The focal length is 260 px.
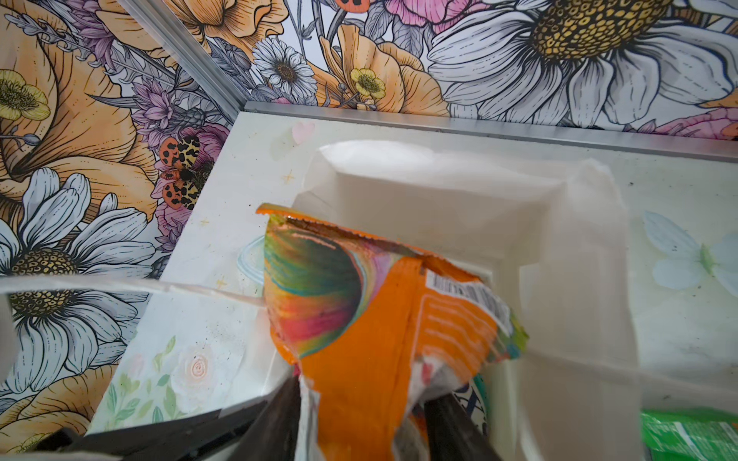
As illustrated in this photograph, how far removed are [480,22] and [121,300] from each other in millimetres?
736

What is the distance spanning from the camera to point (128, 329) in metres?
0.536

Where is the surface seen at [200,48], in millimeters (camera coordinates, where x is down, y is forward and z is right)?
(-359, 506, -316)

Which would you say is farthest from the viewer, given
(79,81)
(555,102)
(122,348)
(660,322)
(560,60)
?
(122,348)

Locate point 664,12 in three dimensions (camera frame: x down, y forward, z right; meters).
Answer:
(-0.198, 0.236, 0.275)

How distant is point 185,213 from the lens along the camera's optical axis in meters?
0.591

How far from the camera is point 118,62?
0.431m

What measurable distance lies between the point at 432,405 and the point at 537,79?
0.405m

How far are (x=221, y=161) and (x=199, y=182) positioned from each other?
0.303 ft

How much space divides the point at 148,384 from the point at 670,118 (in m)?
0.849

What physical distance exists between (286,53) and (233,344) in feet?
1.534

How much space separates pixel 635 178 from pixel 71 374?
929 mm

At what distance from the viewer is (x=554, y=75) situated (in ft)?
1.046

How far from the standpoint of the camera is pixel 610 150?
1.102 ft

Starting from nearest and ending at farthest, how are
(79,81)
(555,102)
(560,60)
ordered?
(560,60)
(555,102)
(79,81)

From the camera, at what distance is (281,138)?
52.2 cm

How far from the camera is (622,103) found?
320 millimetres

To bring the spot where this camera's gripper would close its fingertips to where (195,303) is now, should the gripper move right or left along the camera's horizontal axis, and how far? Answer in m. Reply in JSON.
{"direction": "left", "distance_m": 0.301}

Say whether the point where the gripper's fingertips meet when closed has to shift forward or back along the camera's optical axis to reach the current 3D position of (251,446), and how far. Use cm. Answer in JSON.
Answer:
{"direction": "back", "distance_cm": 3.2}

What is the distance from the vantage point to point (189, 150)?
565 millimetres

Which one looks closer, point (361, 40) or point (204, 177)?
point (361, 40)

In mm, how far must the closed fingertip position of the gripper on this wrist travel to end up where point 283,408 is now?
29

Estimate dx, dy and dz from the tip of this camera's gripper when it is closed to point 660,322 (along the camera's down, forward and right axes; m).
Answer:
(0.027, 0.180, 0.319)

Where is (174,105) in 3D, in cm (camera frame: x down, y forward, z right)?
(-26.3, 51.9, -37.6)

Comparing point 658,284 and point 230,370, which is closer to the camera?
point 658,284

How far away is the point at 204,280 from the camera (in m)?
0.479

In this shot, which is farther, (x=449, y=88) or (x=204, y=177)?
(x=204, y=177)
